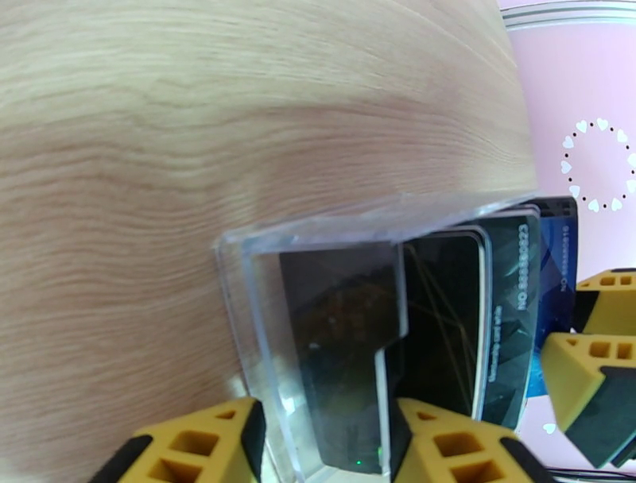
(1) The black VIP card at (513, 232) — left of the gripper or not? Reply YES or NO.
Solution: NO
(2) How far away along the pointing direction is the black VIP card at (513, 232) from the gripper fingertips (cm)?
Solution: 2.1 cm
